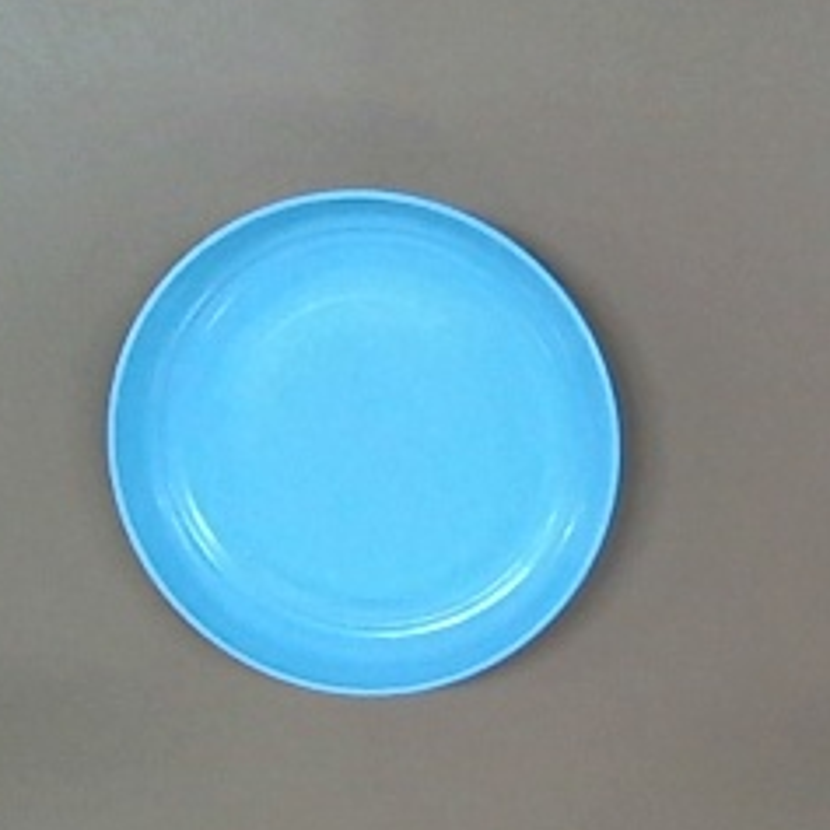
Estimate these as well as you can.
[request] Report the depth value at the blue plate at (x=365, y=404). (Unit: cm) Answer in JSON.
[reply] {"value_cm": 54.5}
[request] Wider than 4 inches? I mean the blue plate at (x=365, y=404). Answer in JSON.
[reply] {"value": true}
